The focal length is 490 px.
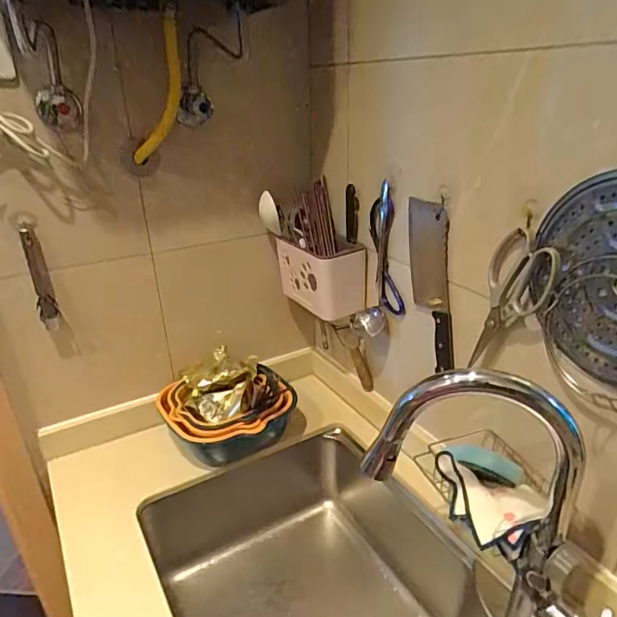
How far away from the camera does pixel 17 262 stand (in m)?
0.809

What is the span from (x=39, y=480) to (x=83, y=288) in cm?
37.6

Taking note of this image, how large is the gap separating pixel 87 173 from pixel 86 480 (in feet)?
1.868

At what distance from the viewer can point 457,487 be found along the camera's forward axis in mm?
605

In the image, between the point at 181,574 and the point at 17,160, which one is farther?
the point at 181,574

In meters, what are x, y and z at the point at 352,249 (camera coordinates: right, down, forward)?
(0.080, -0.106, 0.896)

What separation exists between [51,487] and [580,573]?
89.3cm

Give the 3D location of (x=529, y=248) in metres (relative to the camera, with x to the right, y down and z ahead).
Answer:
(0.270, -0.073, 0.591)

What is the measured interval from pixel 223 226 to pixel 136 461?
509 millimetres

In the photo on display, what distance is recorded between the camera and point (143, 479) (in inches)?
38.28

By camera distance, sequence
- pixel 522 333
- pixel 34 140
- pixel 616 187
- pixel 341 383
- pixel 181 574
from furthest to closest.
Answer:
pixel 341 383, pixel 181 574, pixel 34 140, pixel 522 333, pixel 616 187

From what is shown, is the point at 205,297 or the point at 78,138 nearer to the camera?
the point at 78,138

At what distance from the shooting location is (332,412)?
41.92 inches

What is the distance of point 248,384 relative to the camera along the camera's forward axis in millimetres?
898

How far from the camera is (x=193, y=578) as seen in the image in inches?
37.48

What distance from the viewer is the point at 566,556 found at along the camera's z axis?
52.6 cm

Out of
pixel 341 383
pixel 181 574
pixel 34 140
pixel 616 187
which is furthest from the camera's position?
pixel 341 383

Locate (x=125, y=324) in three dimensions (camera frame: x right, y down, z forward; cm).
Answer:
(-35.2, 3.2, 95.2)

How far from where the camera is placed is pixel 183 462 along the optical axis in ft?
3.263

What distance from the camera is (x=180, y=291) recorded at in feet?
3.701

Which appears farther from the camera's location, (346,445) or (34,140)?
(346,445)

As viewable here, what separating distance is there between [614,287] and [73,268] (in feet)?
2.688

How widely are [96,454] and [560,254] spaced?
883 mm
